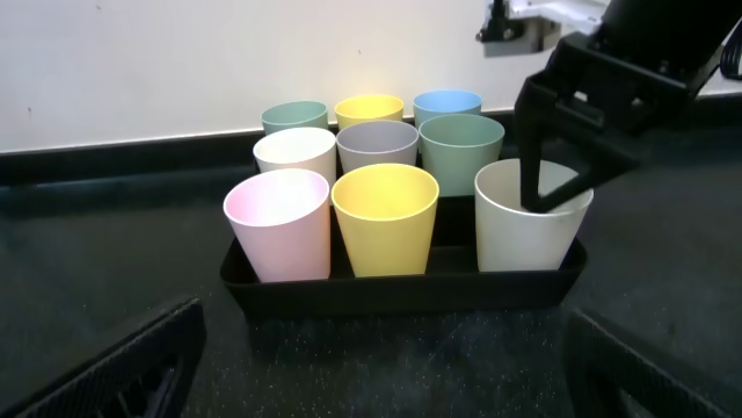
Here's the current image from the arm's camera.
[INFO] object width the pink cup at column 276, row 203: 0.065 m
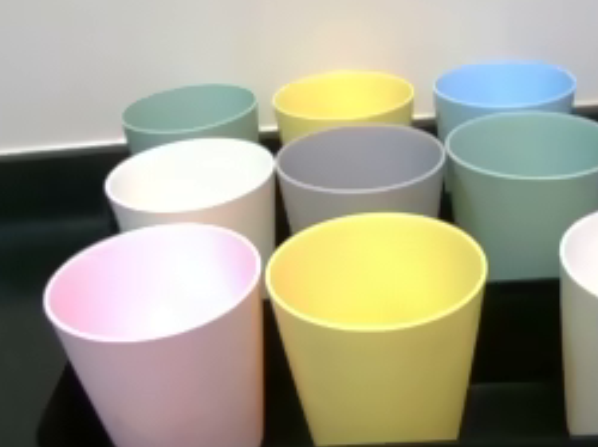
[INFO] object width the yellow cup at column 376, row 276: 0.063 m
